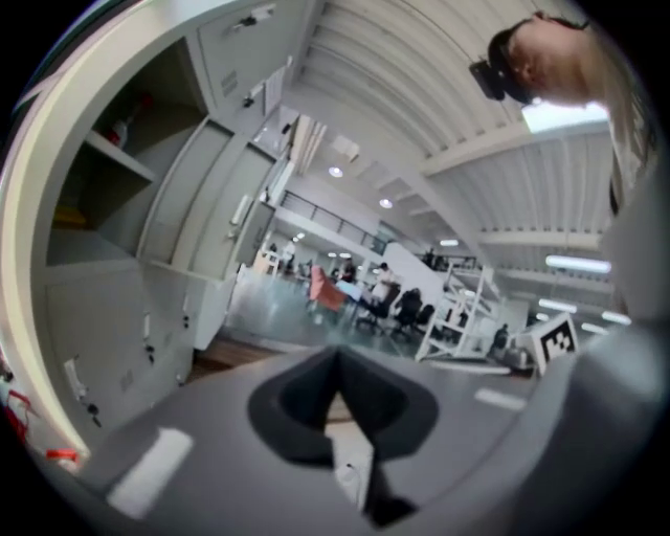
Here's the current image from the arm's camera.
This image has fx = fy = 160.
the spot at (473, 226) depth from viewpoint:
239 centimetres
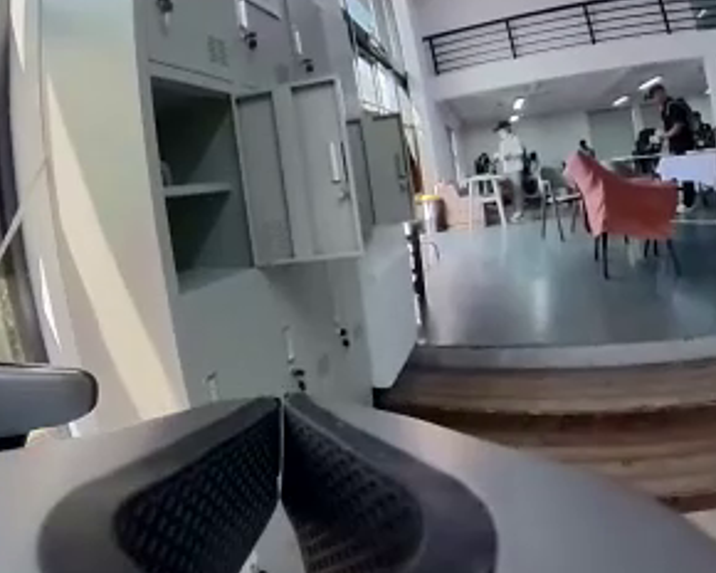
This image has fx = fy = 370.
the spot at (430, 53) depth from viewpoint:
573 centimetres
